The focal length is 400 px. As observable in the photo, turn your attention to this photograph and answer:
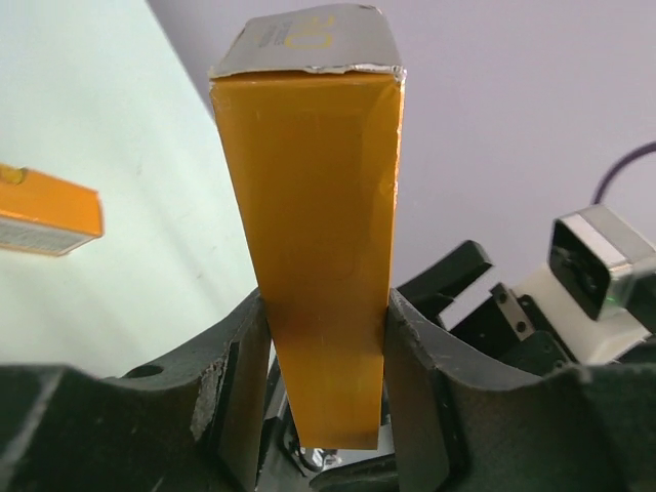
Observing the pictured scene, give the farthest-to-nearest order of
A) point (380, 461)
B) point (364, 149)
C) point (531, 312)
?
point (531, 312) > point (380, 461) > point (364, 149)

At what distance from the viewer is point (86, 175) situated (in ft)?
1.227

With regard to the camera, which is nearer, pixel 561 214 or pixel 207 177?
pixel 207 177

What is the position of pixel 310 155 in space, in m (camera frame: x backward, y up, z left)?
(-0.087, 0.020, 0.005)

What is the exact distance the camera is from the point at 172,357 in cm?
8.5

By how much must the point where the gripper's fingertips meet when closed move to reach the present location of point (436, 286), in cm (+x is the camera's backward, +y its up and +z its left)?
(-8.6, -0.4, -6.3)

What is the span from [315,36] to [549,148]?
731mm

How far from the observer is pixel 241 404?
0.097m

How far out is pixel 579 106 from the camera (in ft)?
2.183

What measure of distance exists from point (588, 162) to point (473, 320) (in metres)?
0.618

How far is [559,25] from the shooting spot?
621mm

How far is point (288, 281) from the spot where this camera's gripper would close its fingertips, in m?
0.036

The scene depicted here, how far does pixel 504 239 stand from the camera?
30.53 inches

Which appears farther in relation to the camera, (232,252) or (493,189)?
(493,189)

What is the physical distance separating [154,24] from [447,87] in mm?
479

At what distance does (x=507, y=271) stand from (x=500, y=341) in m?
0.630

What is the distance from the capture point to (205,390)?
0.070 m

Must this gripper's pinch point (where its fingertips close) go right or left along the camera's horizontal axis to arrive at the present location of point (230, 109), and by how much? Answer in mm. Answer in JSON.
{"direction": "left", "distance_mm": 19}

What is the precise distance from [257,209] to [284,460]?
47.1cm

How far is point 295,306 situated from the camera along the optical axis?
12.4cm

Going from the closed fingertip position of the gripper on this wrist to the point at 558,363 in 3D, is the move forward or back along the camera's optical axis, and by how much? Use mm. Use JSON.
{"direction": "forward", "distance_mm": 40}

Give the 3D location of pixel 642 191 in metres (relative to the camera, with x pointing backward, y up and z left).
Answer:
(-0.708, 0.103, -0.555)

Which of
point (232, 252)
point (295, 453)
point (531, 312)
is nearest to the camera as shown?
point (531, 312)

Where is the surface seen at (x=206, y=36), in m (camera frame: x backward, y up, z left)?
(-0.688, 0.368, 0.217)

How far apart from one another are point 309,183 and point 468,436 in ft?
0.197

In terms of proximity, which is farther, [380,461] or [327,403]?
[380,461]

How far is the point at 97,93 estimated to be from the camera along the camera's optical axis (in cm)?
43.1
